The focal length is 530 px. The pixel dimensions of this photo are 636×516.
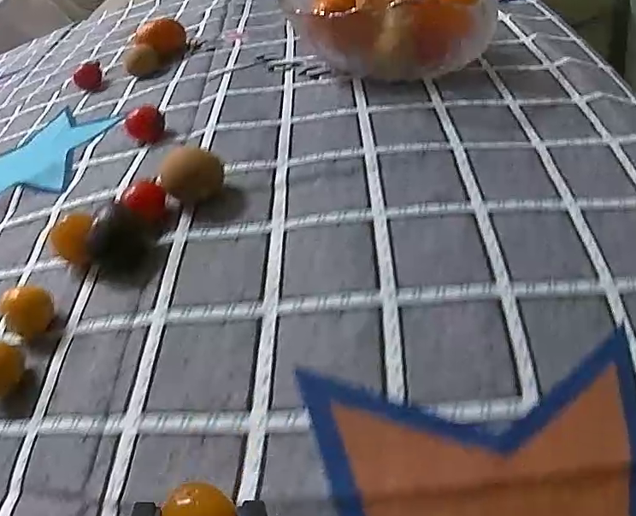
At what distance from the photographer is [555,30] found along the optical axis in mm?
319

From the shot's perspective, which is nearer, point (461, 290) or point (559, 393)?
point (559, 393)

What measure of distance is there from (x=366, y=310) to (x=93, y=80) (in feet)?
1.036

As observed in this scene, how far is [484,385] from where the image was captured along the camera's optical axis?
0.141m

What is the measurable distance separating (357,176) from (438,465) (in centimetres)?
12.9

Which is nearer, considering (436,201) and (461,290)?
(461,290)

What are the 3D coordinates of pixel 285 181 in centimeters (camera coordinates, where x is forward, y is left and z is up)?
(22.5, 1.3, 3.3)

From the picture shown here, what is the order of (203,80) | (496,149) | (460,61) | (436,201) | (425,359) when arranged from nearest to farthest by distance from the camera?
(425,359) → (436,201) → (496,149) → (460,61) → (203,80)

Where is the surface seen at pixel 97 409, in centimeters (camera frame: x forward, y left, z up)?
(15.2, 7.0, -4.7)

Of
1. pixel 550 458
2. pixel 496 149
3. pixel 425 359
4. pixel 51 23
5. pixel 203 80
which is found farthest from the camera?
pixel 51 23

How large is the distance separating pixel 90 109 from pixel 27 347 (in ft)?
0.729

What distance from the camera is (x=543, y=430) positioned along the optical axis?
0.421 ft

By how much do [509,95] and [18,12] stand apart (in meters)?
0.970

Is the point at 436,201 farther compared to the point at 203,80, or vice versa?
the point at 203,80

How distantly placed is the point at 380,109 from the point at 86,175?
159 millimetres

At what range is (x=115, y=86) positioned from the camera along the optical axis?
1.197 feet

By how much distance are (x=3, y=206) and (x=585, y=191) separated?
29.5cm

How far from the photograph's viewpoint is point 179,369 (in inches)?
6.28

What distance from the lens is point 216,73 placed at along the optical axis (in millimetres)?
335

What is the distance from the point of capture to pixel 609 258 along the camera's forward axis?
6.69 inches

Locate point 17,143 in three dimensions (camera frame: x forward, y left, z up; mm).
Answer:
(338, 211, 96)

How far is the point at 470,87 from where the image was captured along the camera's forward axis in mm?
270

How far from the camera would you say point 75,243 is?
19.8 cm
